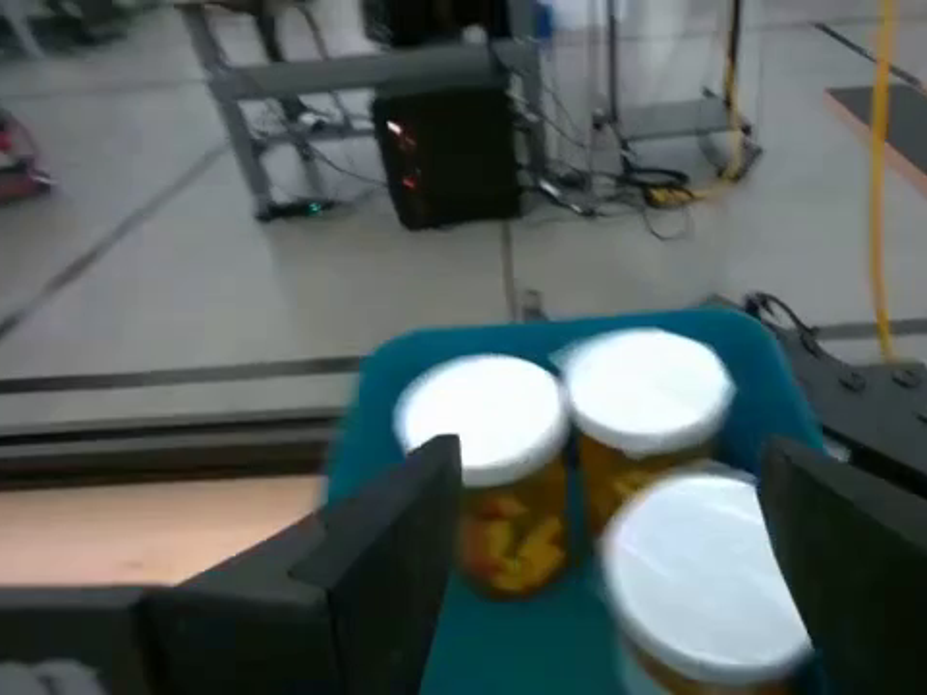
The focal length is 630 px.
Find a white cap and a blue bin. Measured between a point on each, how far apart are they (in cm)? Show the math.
White cap: at (487, 396), depth: about 17.1 cm
Blue bin: at (520, 647), depth: about 18.1 cm
Difference across the image: about 7.4 cm
Depth difference = 18.1 - 17.1 = 1.0 cm
Distance = sqrt(difference across the image^2 + depth difference^2) = sqrt(7.4^2 + 1.0^2) = 7.5 cm
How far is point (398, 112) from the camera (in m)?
2.161
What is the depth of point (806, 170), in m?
2.438
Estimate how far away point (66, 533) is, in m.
0.232
